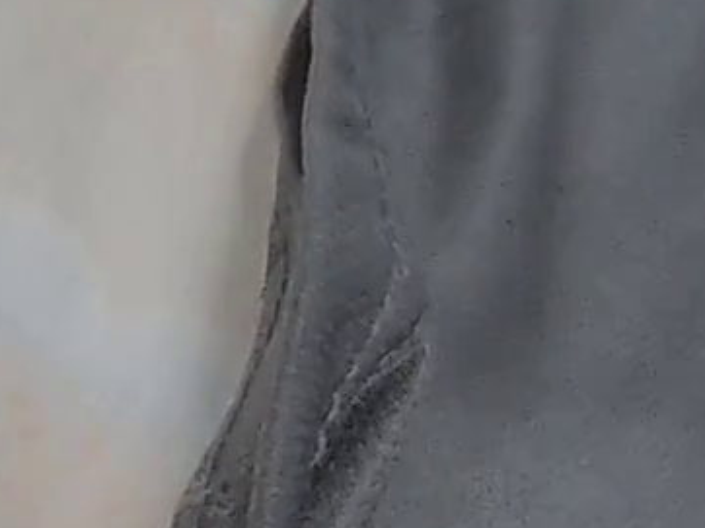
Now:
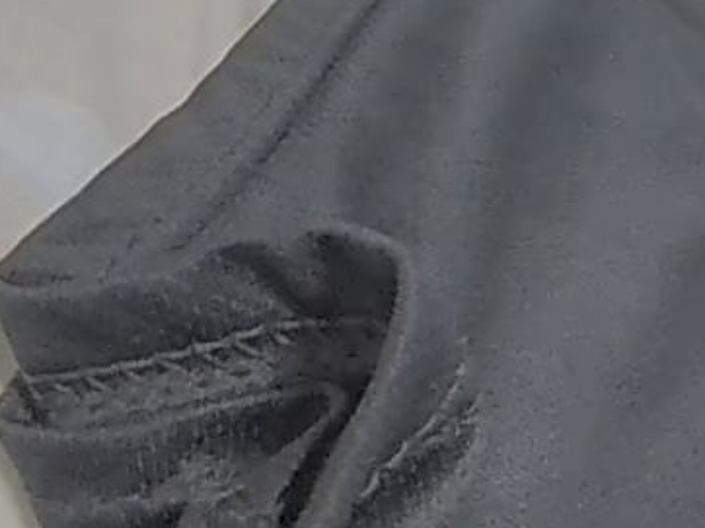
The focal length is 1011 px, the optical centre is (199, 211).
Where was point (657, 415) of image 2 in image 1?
out of view
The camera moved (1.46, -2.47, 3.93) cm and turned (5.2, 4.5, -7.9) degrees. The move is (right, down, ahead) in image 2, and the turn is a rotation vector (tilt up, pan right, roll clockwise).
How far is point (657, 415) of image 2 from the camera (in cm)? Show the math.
In image 1: out of view, so can't triangulate
Depth by eye: about 17.2 cm
